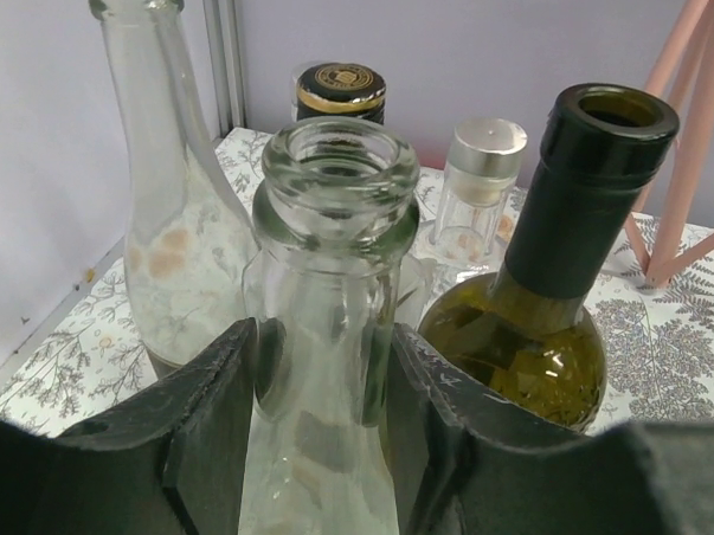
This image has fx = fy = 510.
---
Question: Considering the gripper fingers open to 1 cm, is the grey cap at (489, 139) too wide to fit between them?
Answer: Yes

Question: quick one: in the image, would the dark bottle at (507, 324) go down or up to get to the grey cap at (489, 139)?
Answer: Up

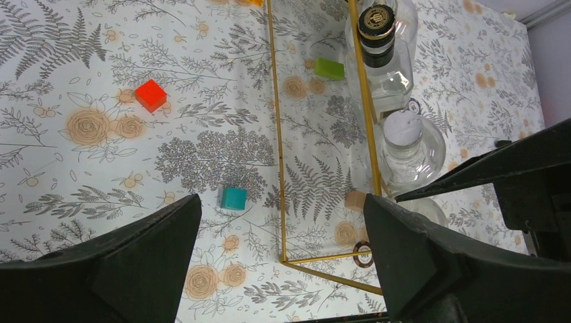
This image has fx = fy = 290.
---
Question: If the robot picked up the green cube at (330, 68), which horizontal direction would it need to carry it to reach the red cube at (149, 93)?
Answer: Left

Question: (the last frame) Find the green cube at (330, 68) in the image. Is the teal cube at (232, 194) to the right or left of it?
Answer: Left

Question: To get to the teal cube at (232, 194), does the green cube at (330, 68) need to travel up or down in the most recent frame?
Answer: Down

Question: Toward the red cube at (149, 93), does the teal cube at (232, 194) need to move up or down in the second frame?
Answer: Up

